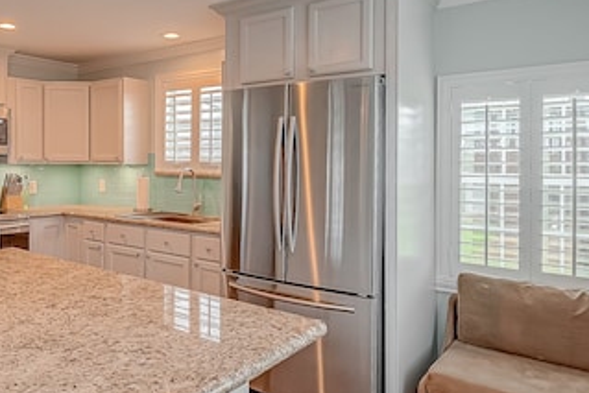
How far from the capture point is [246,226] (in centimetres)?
322

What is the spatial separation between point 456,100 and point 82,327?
9.03 ft

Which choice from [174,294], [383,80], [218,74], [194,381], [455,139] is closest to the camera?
[194,381]

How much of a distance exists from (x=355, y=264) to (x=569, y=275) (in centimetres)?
118

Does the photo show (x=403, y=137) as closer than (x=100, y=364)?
No

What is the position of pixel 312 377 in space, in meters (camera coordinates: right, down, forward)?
(0.07, 1.01, 3.06)

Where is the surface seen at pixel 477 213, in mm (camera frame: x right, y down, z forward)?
(1044, 85, 3402)

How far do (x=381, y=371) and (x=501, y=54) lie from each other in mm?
1935

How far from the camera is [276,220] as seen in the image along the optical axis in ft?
10.2

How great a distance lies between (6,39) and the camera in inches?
156

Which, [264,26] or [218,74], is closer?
[264,26]

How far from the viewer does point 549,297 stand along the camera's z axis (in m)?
3.08

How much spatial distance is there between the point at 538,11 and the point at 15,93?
4081mm

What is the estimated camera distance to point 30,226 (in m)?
4.21

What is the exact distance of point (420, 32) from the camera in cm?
316

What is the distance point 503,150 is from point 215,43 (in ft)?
7.58

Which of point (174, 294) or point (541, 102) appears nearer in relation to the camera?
point (174, 294)

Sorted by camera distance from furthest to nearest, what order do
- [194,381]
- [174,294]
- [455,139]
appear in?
1. [455,139]
2. [174,294]
3. [194,381]

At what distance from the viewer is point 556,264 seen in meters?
3.23

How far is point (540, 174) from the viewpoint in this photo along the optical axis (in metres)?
3.22

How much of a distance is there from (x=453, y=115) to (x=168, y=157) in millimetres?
2294

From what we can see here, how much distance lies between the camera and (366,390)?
2.94 metres

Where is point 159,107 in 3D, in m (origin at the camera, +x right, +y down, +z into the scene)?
(-1.22, -0.80, 4.49)
